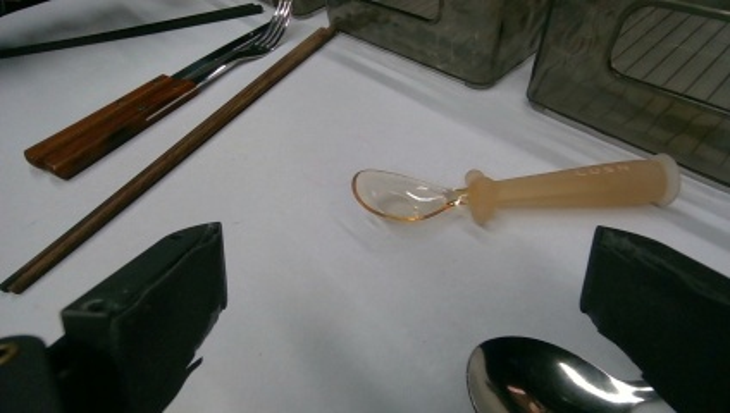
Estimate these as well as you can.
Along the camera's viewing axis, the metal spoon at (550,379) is 0.104 m out.
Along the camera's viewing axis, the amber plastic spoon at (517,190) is 0.156 m out.
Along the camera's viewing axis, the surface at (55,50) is 0.335 m out.
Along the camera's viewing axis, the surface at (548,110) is 0.198 m out.
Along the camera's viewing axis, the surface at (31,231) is 0.190 m out.
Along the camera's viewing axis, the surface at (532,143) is 0.185 m out.
